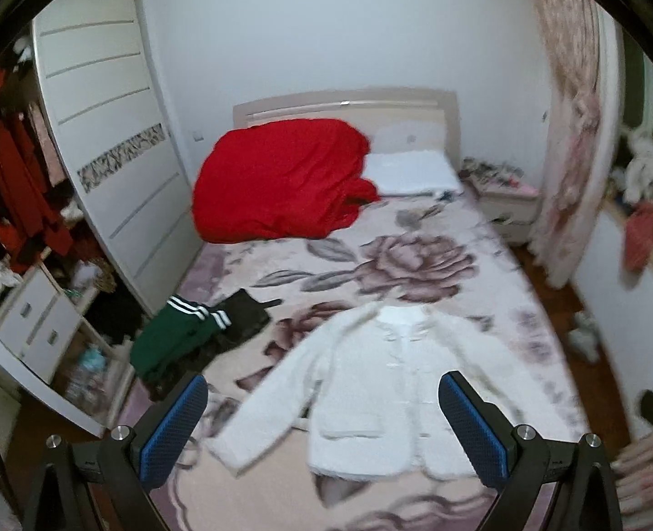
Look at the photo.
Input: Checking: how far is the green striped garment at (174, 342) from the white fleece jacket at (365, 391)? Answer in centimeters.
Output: 53.4 centimeters.
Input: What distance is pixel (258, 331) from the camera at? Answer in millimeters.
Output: 800 millimeters.
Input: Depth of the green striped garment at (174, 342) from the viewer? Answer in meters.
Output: 0.679 meters.
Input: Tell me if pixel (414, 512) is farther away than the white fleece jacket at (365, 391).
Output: No.
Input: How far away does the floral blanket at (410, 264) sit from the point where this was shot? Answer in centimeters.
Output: 95.6 centimeters.
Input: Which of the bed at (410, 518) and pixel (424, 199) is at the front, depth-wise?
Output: The bed at (410, 518).
